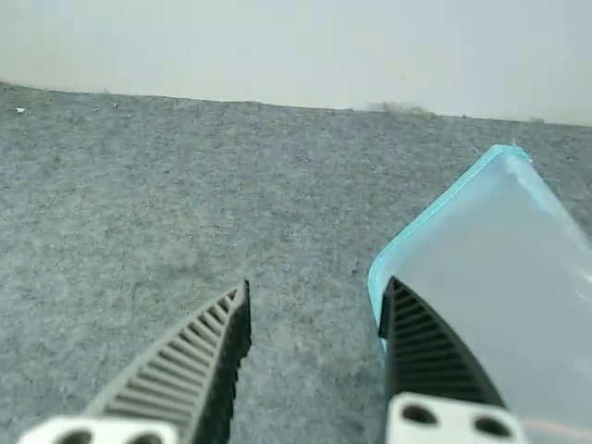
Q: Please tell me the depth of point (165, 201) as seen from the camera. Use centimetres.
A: 31.4
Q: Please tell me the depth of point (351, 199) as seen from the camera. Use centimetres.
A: 31.3
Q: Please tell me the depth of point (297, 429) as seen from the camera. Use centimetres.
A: 21.7
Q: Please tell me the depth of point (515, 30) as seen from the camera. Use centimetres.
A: 38.9
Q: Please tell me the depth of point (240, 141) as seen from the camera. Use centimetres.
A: 35.6
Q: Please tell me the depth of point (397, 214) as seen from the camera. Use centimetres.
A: 30.3
